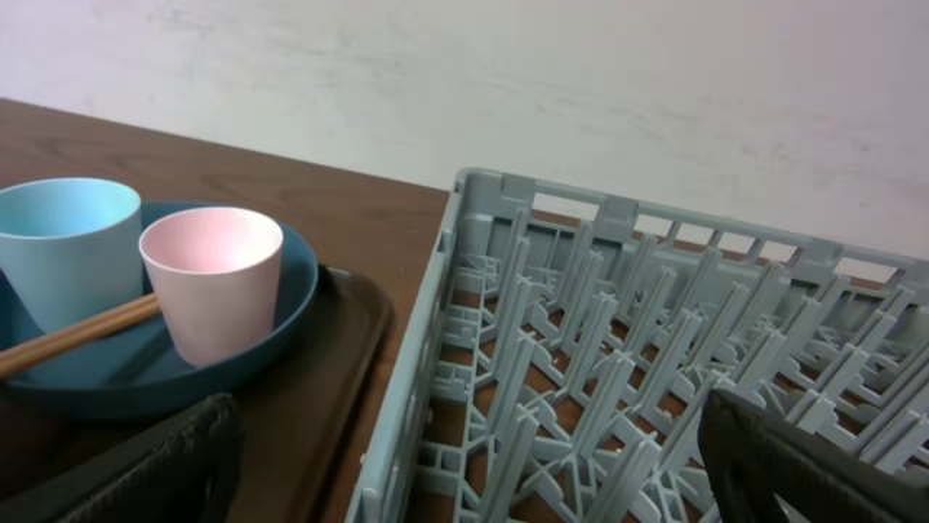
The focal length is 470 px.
(1) If the robot's leftward approach in the camera view was meant to end in line with the pink cup seen at (211, 246), which error did it make, stopped short or overshot?
Solution: stopped short
(2) Looking from the camera, where would a wedge on the light-blue cup seen at (68, 217) stop it from drifting sideways into the pink cup seen at (211, 246), right or left?
Solution: right
